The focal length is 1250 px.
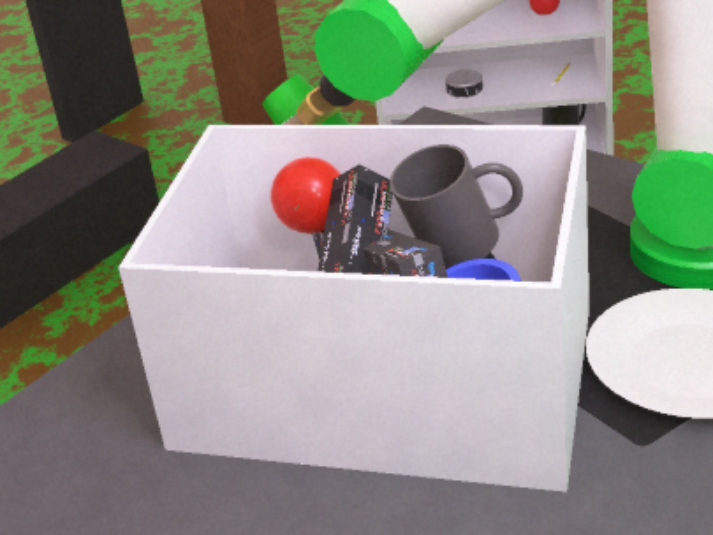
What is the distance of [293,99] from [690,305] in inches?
20.55

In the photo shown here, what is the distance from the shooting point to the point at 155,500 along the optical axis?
1168mm

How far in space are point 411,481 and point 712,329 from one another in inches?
13.79

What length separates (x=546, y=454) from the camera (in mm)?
1112

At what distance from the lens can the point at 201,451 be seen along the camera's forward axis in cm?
121.2

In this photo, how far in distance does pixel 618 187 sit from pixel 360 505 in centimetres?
57.9

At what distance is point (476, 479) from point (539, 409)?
0.351 feet

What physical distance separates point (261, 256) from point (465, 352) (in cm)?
37.9

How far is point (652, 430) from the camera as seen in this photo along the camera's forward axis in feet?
3.89

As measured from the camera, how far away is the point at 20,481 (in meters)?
1.21

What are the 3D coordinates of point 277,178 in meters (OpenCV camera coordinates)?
(-0.078, -0.088, 1.234)

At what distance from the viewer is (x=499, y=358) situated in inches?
41.76

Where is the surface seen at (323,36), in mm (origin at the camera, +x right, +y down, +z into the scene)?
(-34, -241, 1299)

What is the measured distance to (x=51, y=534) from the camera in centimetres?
114.5

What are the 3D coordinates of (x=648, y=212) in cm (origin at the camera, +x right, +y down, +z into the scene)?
(29.7, -5.8, 132.6)

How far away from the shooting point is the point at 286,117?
152.6cm

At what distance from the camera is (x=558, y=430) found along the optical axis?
109.2cm
